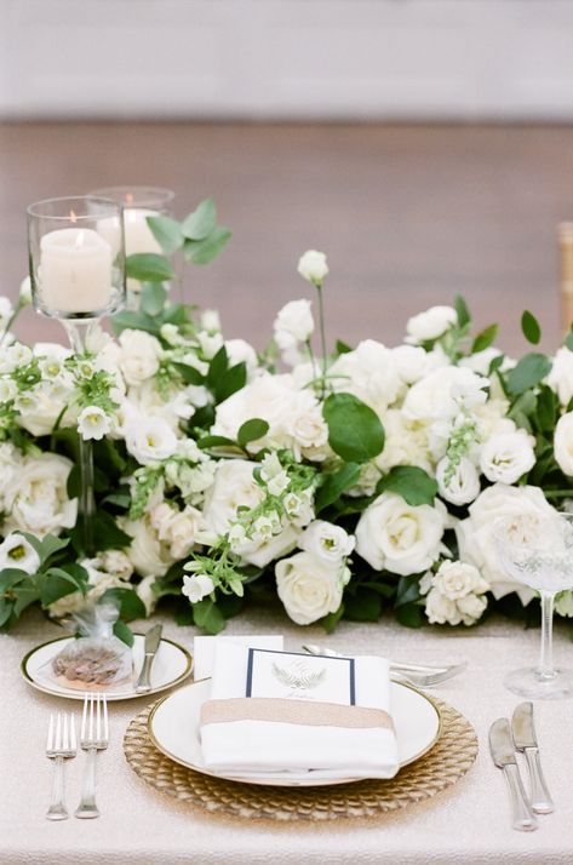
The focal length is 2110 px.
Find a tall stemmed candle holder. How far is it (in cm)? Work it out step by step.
Location: (76, 287)
Edge pixels: (74, 198), (89, 551)
Apparent span = sqrt((89 - 74)^2 + (551 - 198)^2) = 353 px
Real span: about 38.2 cm
Distance = focal length * real span / apparent span = 2110 * 38.2 / 353 = 228.3 cm
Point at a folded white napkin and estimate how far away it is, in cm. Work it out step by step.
Location: (298, 726)
Edge pixels: (204, 719), (395, 735)
Apparent span = sqrt((395 - 204)^2 + (735 - 719)^2) = 192 px
Real span: about 17.6 cm
Distance = focal length * real span / apparent span = 2110 * 17.6 / 192 = 193.4 cm
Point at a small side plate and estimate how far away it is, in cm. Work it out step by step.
Location: (161, 669)
Edge pixels: (22, 671), (192, 666)
Apparent span = sqrt((192 - 22)^2 + (671 - 666)^2) = 170 px
Real span: about 17.4 cm
Distance = focal length * real span / apparent span = 2110 * 17.4 / 170 = 216.0 cm
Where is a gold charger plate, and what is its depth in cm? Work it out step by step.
Location: (308, 800)
Edge pixels: (136, 773), (470, 766)
Apparent span = sqrt((470 - 136)^2 + (773 - 766)^2) = 334 px
Real span: about 30.5 cm
Distance = focal length * real span / apparent span = 2110 * 30.5 / 334 = 192.7 cm
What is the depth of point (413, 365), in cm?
238.4
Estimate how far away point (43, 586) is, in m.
2.269
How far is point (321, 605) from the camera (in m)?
2.273
